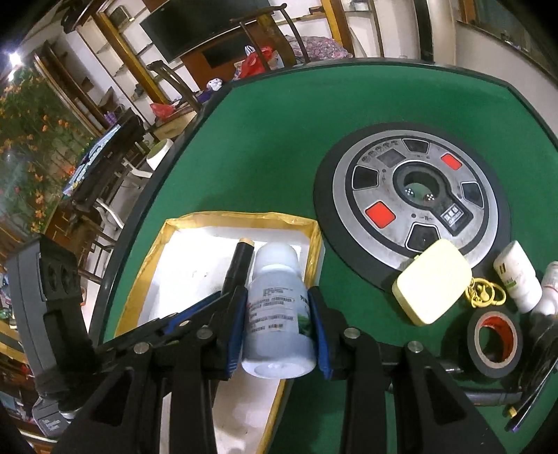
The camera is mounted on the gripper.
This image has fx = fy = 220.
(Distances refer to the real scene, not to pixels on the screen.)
Operator: What's the straight distance from pixel (366, 88) over to pixel (219, 339)?
Robot: Around 0.414 meters, point to point.
Operator: Let me know the depth of pixel (362, 200).
Robot: Somewhere near 0.190 meters.
Operator: What distance separates pixel (364, 328) from pixel (216, 316)?
Robot: Close to 0.110 meters.
Operator: What's the 3D distance pixel (283, 410) to pixel (280, 368)?
Robot: Close to 0.083 meters.
Operator: From the camera's point of view, is pixel (364, 328) more than 0.28 meters away?
Robot: no
Operator: How far is pixel (219, 339) from where the picture was taken?
Robot: 0.073 meters, roughly.
Operator: camera to pixel (216, 316) distance pls
Robot: 0.088 meters, roughly.
